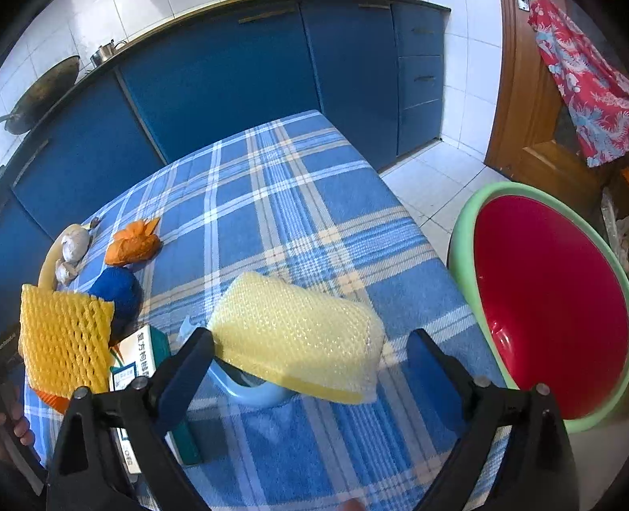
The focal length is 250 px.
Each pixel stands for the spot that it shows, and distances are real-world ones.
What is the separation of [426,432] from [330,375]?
2.30 inches

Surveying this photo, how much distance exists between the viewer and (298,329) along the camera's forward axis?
4.16 inches

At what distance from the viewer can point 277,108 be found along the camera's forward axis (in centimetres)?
57.6

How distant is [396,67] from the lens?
67.8 centimetres

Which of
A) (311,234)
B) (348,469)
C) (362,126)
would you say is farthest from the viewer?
(362,126)

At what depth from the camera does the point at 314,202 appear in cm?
18.4

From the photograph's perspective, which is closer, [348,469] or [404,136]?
[348,469]

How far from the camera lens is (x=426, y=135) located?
1.051 meters

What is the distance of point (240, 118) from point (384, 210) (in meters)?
0.537

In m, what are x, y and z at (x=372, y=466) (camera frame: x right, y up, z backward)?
(0.027, -0.098, -0.080)

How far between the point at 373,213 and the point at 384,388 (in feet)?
0.375

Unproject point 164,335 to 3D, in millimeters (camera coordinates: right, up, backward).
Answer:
(-101, -53, -137)

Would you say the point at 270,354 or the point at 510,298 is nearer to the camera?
the point at 270,354

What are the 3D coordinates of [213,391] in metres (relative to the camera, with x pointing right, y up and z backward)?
(-0.057, -0.076, -0.114)

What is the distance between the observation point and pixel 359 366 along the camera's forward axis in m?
0.092

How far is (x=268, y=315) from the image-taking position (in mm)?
112

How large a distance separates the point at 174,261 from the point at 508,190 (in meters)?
0.321

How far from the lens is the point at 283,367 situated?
0.096m

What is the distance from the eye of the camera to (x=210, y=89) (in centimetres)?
43.6

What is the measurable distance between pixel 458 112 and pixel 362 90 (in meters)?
0.650

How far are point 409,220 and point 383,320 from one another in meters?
0.075

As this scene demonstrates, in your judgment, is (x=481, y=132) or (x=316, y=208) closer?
(x=316, y=208)

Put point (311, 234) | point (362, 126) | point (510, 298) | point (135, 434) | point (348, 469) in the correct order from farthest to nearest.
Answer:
point (362, 126) → point (510, 298) → point (311, 234) → point (348, 469) → point (135, 434)
